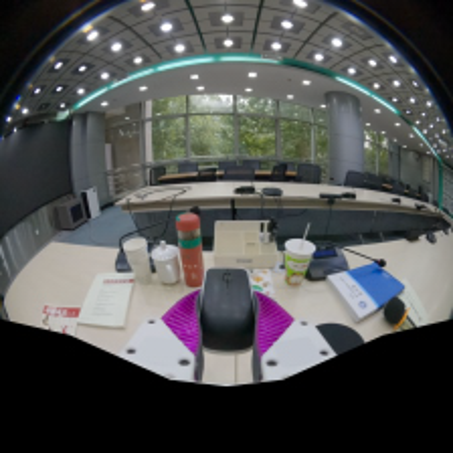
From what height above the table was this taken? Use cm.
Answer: About 37.5 centimeters.
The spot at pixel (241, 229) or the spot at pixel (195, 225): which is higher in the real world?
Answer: The spot at pixel (195, 225).
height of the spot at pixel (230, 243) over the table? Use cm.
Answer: About 7.1 centimeters.
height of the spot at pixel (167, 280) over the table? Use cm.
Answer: About 2.4 centimeters.
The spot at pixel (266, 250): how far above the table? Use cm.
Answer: About 5.6 centimeters.
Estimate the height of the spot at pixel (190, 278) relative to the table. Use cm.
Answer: About 3.5 centimeters.
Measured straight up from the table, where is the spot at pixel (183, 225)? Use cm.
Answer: About 20.5 centimeters.
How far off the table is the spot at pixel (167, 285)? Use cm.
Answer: About 0.0 centimeters.
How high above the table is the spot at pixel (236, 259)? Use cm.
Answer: About 4.0 centimeters.
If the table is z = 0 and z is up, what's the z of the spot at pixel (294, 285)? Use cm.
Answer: About 0.0 centimeters.
